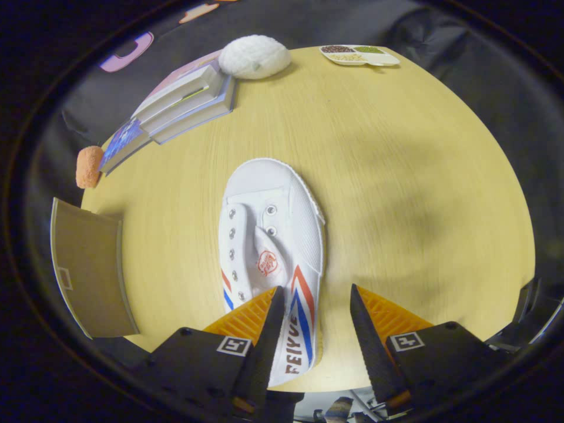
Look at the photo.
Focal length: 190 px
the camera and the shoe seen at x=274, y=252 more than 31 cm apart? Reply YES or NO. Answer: NO.
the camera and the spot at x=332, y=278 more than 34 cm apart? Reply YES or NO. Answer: NO.
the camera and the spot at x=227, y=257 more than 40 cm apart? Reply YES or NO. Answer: NO.
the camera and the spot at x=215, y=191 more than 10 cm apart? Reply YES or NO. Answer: YES.
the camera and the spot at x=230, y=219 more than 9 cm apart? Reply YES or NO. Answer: YES.
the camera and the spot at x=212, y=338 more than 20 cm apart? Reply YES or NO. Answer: NO.
